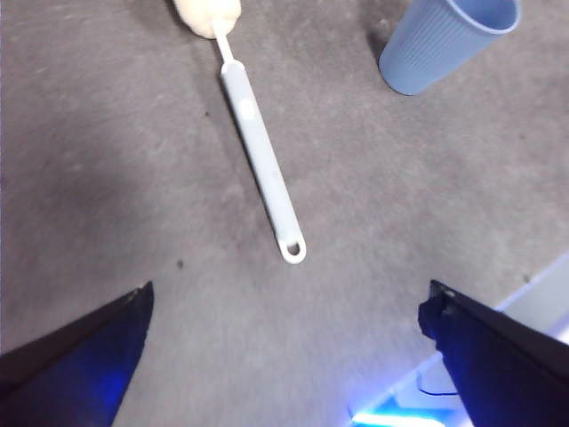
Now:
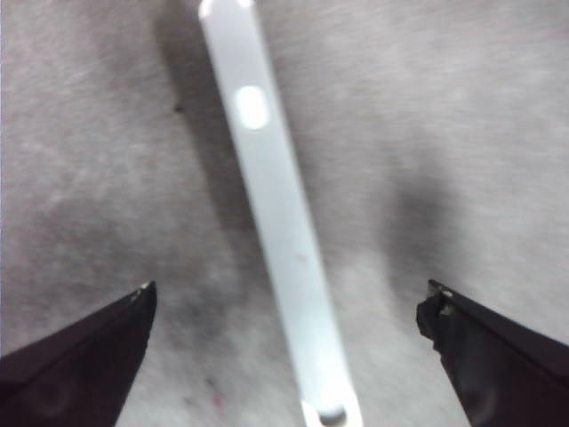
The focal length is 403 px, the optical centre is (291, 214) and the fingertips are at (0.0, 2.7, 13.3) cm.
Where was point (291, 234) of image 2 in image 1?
[268, 162]
